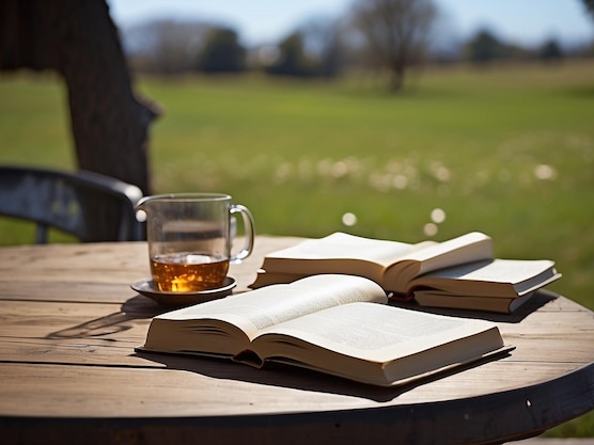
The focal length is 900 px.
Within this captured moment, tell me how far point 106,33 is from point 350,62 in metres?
39.1

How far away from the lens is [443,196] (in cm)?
811

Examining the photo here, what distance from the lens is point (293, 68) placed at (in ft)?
144

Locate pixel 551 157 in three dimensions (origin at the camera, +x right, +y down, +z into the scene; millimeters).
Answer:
(3102, -793, 10890)

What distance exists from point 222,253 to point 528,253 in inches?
174

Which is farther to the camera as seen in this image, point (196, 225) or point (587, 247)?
point (587, 247)

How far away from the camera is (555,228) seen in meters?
6.23

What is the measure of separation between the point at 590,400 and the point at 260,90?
30.6 metres

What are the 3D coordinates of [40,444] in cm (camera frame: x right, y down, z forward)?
(-24, 21, 86)

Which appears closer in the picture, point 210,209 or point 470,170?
point 210,209

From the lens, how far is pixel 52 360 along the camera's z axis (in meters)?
1.06

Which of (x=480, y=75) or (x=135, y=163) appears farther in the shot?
(x=480, y=75)

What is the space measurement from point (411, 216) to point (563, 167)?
366 centimetres

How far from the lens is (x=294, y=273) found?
55.6 inches

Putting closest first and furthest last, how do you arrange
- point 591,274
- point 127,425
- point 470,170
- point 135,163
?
1. point 127,425
2. point 135,163
3. point 591,274
4. point 470,170

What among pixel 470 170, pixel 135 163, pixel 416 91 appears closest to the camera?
pixel 135 163

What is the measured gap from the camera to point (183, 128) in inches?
650

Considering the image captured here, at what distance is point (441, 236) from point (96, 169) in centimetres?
341

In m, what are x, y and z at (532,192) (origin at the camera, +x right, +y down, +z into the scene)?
(2.17, -0.28, 8.23)

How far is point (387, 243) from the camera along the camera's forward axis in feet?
4.95

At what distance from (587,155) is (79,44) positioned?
8.88m

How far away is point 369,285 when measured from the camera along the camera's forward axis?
1.26 meters

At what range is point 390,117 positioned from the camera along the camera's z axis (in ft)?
61.2
